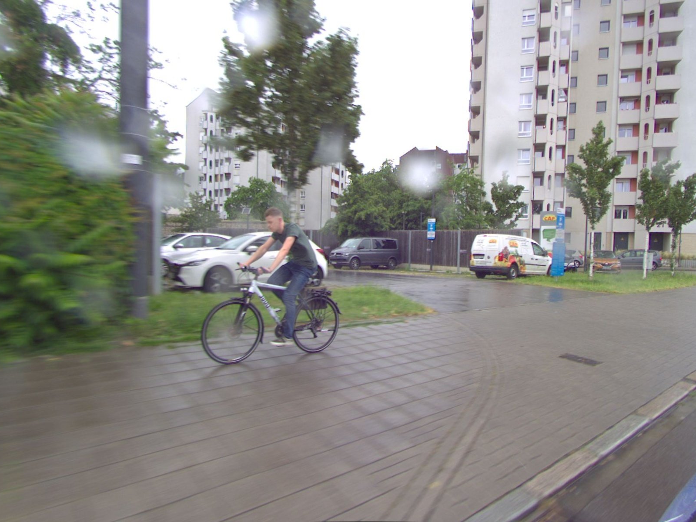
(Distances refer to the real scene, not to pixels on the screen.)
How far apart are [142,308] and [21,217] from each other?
3.04 meters

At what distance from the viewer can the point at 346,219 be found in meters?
30.1

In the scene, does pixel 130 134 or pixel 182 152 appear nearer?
pixel 130 134

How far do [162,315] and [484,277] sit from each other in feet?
43.1

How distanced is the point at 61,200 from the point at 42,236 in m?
0.42

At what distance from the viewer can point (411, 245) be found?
91.8 ft

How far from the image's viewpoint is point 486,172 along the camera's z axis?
42.9 metres

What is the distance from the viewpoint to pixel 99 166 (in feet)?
17.4

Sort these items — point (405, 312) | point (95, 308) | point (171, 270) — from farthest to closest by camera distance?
point (171, 270), point (405, 312), point (95, 308)

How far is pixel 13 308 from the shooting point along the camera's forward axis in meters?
4.54

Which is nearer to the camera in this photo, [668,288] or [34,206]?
[34,206]

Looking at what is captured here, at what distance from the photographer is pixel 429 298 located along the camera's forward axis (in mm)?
10345

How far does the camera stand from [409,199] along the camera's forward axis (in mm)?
46071

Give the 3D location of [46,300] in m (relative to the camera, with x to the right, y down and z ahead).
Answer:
(-3.21, 0.41, 4.76)

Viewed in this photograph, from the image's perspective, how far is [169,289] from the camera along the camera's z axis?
10.6 meters

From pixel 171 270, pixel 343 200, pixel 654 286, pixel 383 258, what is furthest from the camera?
pixel 343 200

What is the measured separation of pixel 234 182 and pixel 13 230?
76.7 m

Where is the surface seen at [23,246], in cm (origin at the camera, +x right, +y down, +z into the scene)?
(-342, -15, 472)

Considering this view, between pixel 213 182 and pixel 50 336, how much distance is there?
78.9 meters

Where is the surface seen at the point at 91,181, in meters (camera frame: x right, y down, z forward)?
(-2.97, -0.89, 5.15)

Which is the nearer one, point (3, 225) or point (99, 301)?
point (3, 225)

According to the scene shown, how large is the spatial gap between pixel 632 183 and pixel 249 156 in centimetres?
4617

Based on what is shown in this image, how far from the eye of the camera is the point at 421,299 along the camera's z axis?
980 centimetres
